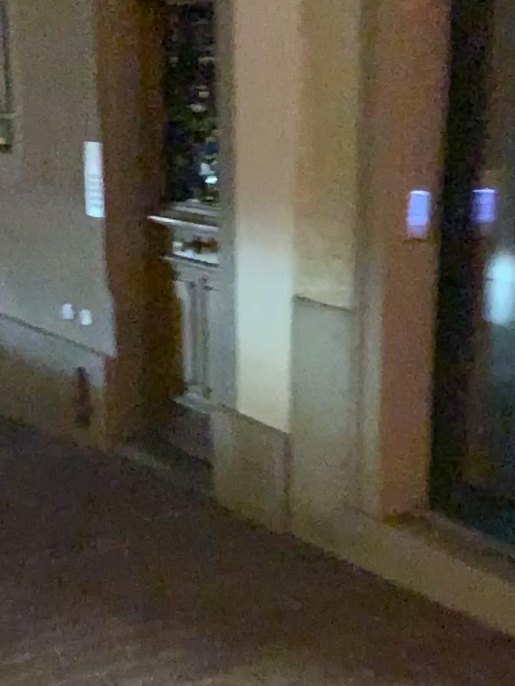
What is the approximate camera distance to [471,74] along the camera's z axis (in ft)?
11.9

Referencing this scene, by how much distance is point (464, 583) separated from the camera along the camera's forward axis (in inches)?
142

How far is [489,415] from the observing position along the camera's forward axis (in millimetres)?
3759

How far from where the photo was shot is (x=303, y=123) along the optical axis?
4.15m

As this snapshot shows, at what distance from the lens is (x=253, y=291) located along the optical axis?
455cm

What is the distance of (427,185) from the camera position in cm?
378

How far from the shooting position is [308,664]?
3.28m

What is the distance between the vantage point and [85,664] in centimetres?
335

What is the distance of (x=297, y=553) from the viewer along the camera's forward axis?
13.7 ft
